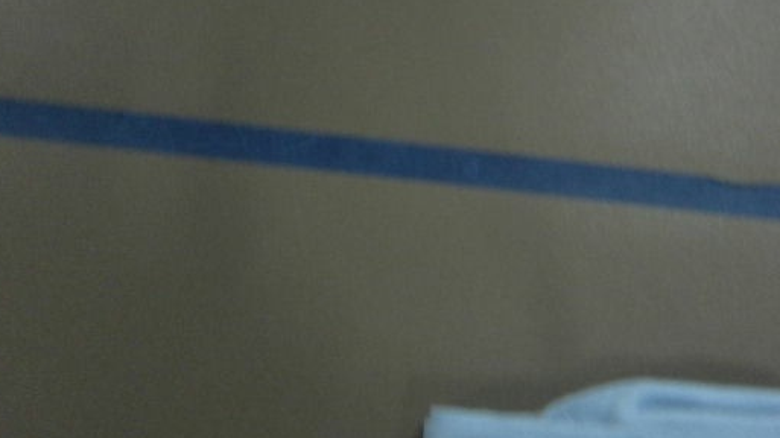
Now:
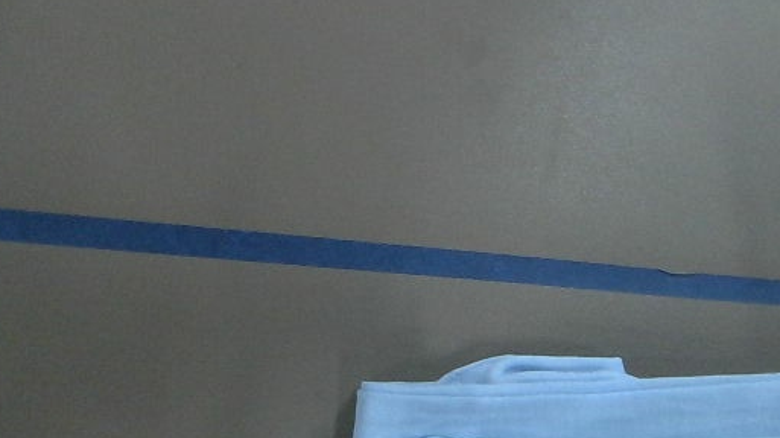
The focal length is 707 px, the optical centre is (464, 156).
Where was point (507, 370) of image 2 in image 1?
moved
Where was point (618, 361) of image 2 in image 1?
moved
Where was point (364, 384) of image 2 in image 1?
moved
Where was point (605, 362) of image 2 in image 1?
moved
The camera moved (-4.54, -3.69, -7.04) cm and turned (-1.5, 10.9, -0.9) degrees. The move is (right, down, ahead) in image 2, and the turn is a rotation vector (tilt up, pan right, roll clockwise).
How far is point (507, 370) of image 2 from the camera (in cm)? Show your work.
In image 1: it moved, so can't triangulate
Estimated depth ~ 23.1 cm
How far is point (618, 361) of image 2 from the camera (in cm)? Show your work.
In image 1: it moved, so can't triangulate
Estimated depth ~ 24.0 cm
